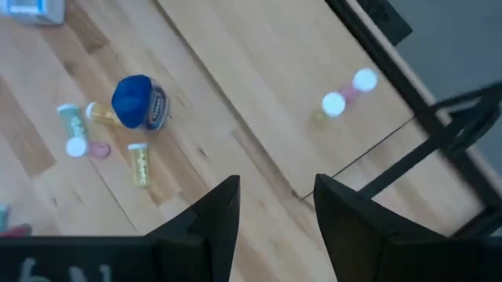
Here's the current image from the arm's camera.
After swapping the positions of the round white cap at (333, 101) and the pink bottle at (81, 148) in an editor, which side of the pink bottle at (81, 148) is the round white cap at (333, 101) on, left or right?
Left

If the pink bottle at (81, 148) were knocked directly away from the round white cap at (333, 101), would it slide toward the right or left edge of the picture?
Left

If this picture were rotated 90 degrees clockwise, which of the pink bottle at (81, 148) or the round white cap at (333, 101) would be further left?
The pink bottle

